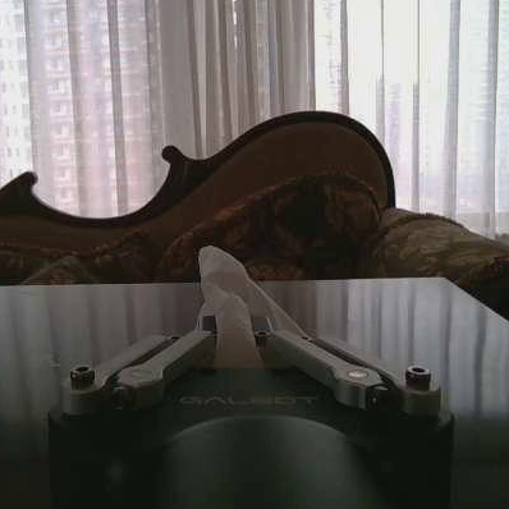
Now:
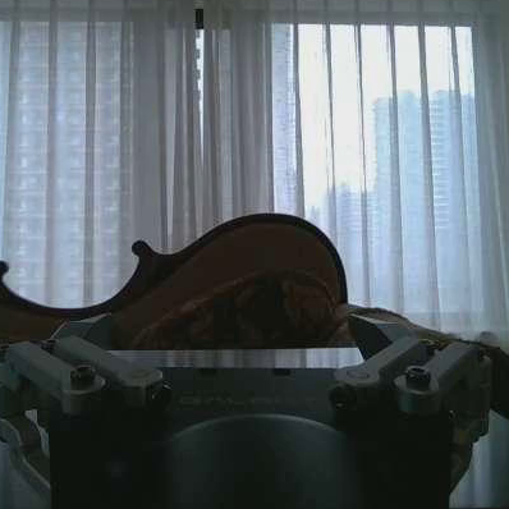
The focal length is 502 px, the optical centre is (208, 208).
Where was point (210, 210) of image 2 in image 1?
[246, 108]
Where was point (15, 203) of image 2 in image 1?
[48, 108]
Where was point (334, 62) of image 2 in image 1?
out of view
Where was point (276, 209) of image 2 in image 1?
[318, 105]
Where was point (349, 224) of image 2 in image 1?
[399, 118]
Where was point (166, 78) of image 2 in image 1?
out of view
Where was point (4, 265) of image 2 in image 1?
[32, 176]
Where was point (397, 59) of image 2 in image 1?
out of view
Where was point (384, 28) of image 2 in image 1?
out of view
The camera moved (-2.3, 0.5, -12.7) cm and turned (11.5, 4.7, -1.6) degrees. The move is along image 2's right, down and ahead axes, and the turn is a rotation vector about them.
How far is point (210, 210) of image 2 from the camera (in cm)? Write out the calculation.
Match in image 1: (246, 108)
Lens distortion: small
Without the rotation = (246, 108) rotated by (-11.5, -4.7, 1.6) degrees = (206, 211)
Parallax in x = 206 - 210 = -4 px, too small to triangulate
Estimated depth: about 253.7 cm
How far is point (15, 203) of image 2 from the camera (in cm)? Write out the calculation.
Match in image 1: (48, 108)
Lens distortion: small
Without the rotation = (48, 108) rotated by (-11.5, -4.7, 1.6) degrees = (7, 204)
Parallax in x = 7 - 15 = -8 px, too small to triangulate
Estimated depth: about 249.5 cm
